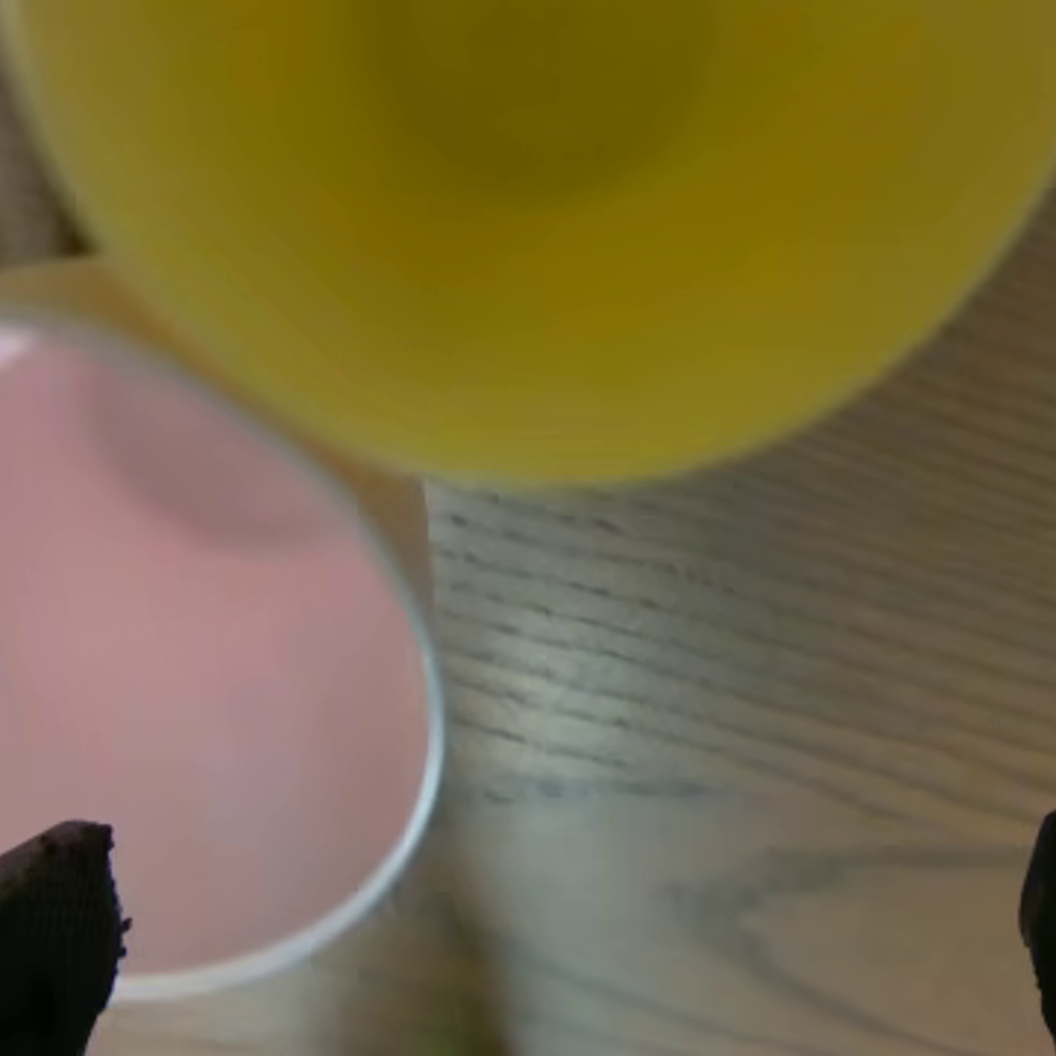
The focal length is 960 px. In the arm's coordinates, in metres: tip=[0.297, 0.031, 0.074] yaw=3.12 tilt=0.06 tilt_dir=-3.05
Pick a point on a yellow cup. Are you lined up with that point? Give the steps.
Yellow cup: at (550, 236)
Spot straight below the gripper: (520, 505)
Gap right in the picture ~ 0.004 m
Gap up in the picture ~ 0.049 m
Picture right, in the arm's axes = (cos(yaw), sin(yaw)) = (cos(3.12), sin(3.12)) = (-1.000, 0.022)
Picture up, in the arm's axes = (-sin(yaw), cos(yaw)) = (-0.022, -1.000)
Move = gap right * picture right + gap up * picture up = 0.004 * (-1.000, 0.022) + 0.049 * (-0.022, -1.000) = (-0.005, -0.049) m
Goal = tip + move = (0.297, 0.031) + (-0.005, -0.049) = (0.292, -0.018) m
Length of the move = sqrt((-0.005)**2 + (-0.049)**2) = 0.049 m
Lined up (within 0.02 m)? 0.049 >= 0.02, so no
